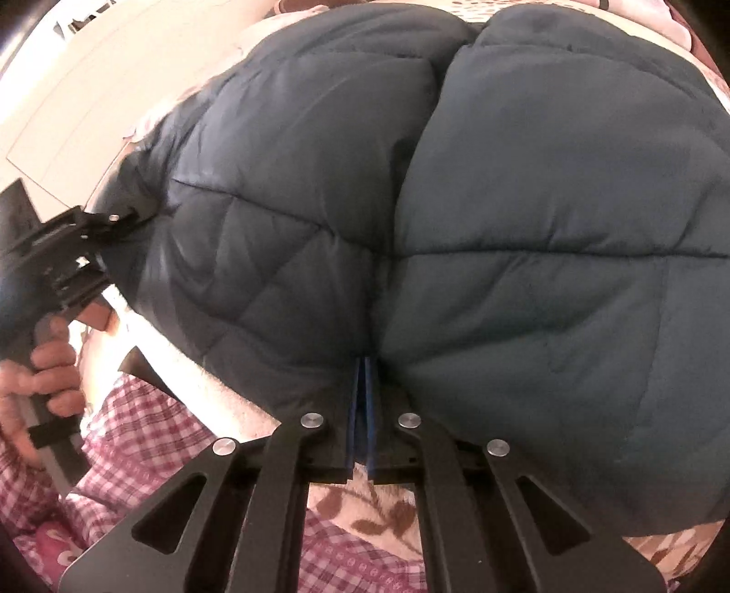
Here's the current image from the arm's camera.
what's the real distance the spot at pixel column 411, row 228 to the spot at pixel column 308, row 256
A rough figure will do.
4 centimetres

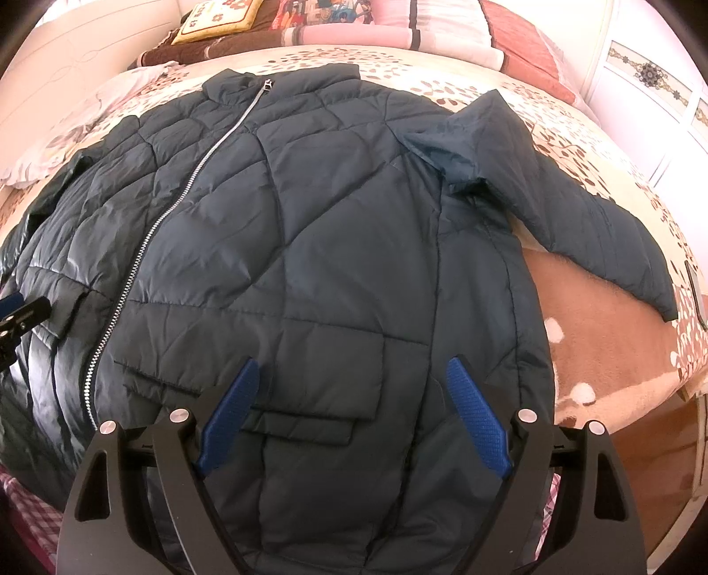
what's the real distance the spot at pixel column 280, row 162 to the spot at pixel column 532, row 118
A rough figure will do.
54 centimetres

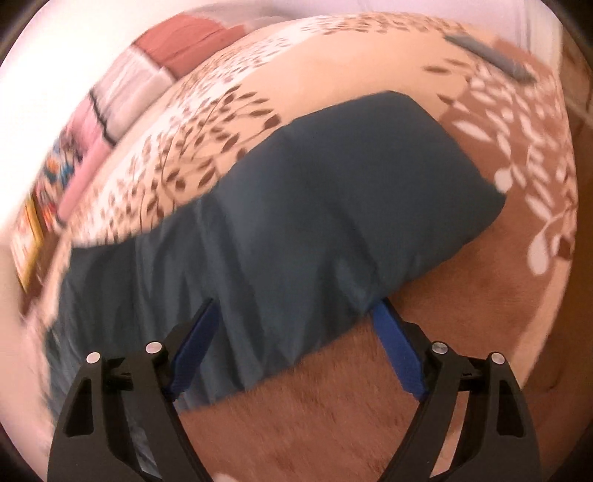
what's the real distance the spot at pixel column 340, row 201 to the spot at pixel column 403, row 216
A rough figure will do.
3 centimetres

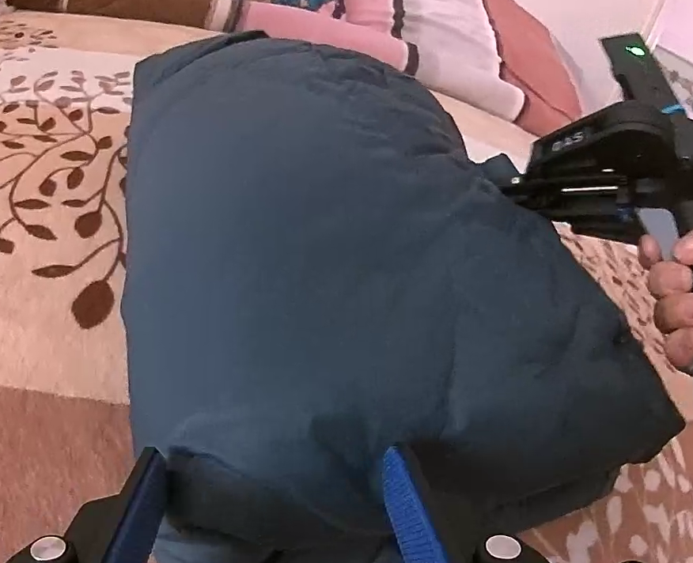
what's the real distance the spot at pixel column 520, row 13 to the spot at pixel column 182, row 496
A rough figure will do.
191 centimetres

